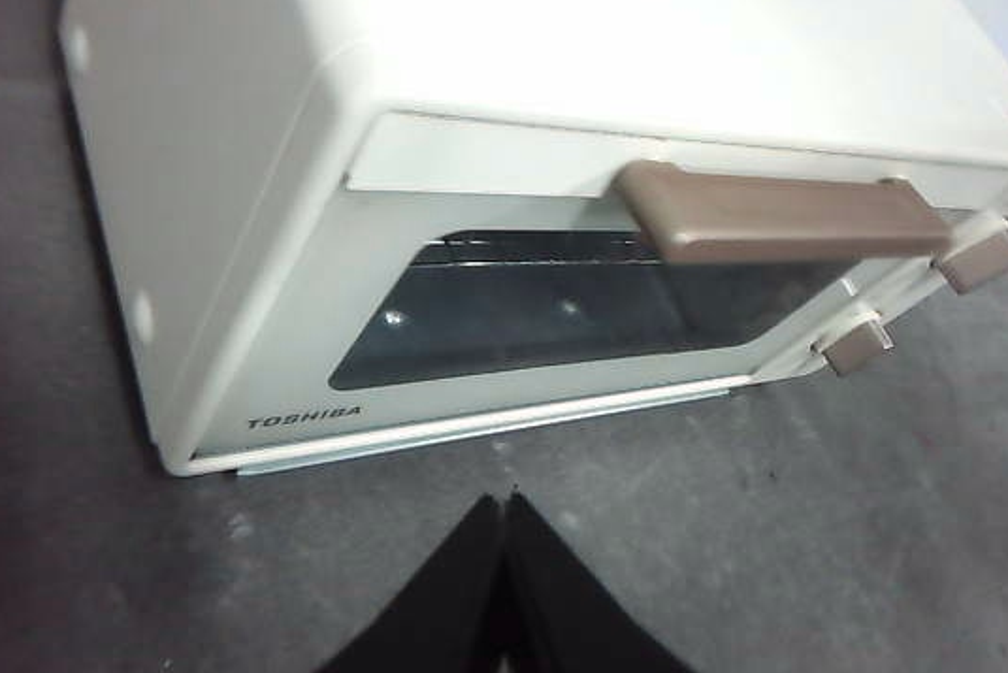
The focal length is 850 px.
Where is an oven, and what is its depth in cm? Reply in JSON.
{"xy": [509, 27], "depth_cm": 19.3}
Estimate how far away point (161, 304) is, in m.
0.27
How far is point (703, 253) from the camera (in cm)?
21.5
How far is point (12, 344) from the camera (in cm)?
31.1
